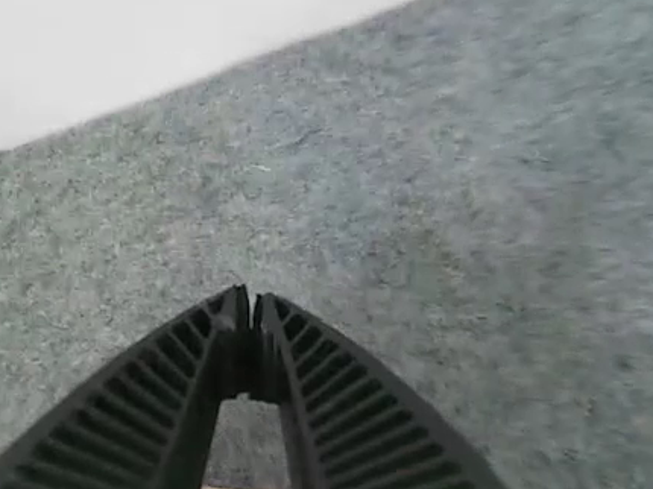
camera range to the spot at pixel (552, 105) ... 204 millimetres
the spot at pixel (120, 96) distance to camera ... 235 millimetres
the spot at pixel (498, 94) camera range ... 208 millimetres
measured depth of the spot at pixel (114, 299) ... 206 millimetres
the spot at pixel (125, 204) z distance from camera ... 219 millimetres
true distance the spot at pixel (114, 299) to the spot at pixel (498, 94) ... 131 millimetres
